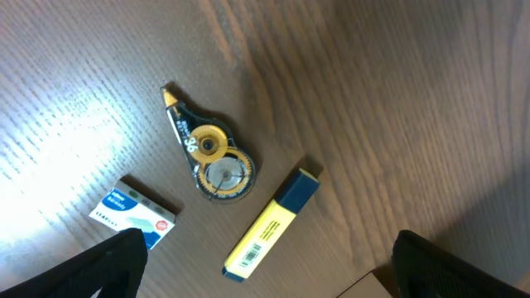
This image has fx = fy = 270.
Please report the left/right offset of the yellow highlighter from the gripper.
10 mm to the right

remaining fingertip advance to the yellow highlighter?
105 mm

